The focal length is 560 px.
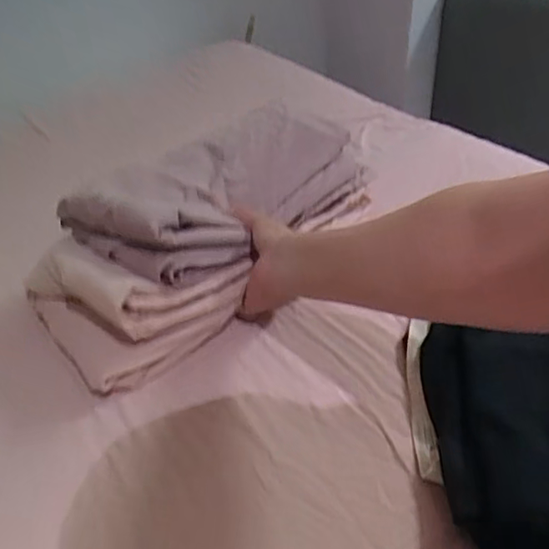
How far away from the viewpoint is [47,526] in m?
0.46

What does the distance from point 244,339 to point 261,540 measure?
0.20 meters

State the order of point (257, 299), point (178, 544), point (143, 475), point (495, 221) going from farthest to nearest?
point (257, 299) > point (143, 475) > point (178, 544) > point (495, 221)

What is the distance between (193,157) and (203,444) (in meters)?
0.32

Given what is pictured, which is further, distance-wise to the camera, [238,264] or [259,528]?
[238,264]

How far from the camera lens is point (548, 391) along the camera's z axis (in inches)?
17.20

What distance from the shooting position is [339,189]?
2.060ft

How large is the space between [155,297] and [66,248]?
0.493 ft

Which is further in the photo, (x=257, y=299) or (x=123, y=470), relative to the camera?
(x=257, y=299)

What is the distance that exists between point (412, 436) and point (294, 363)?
130 millimetres

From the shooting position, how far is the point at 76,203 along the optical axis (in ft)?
1.90

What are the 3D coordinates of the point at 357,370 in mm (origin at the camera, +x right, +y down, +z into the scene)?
(79, 92, 537)

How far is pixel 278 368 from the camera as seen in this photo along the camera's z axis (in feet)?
1.79

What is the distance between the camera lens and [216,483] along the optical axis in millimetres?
462

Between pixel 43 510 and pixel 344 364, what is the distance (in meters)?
0.29

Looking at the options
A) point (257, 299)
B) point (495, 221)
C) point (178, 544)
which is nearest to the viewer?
point (495, 221)

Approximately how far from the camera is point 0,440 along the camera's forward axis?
51.7cm

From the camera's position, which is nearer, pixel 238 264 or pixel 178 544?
pixel 178 544

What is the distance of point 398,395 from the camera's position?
0.52 metres

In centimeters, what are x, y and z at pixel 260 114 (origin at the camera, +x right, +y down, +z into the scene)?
(-1.7, -19.2, 67.4)

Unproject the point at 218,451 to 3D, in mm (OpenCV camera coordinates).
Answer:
(-48, 152, 483)

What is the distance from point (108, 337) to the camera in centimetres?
54.7

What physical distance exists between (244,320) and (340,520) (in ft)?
0.77
